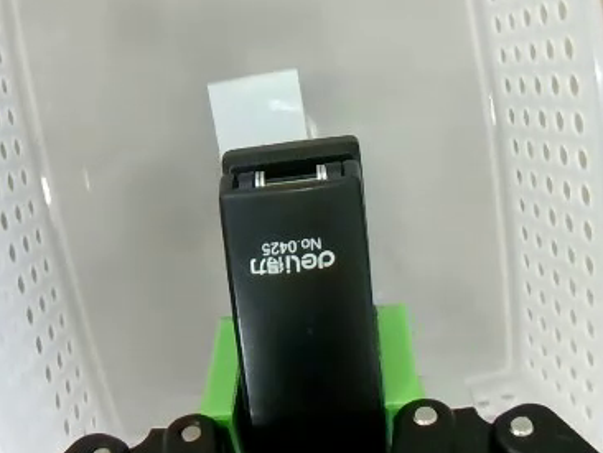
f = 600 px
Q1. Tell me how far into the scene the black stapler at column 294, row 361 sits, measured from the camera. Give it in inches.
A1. Approx. 4.3 inches.

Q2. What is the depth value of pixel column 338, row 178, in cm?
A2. Approx. 11.1 centimetres.

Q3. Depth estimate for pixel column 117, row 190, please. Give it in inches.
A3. Approx. 9.0 inches.

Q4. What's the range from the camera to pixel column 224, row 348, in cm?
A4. Approx. 13.3 centimetres.

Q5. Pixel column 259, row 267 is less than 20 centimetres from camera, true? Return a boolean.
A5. True

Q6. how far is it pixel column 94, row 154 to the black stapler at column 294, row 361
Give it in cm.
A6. Approx. 15.0 centimetres.

